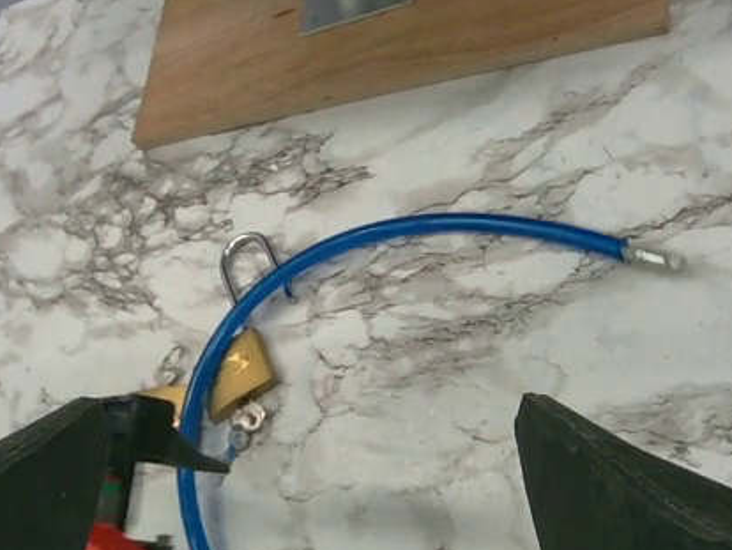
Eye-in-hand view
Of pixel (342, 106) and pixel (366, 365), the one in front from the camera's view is pixel (366, 365).
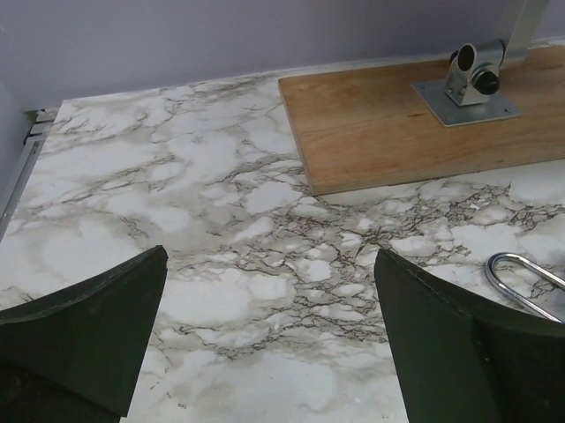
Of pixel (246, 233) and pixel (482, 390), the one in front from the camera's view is pixel (482, 390).
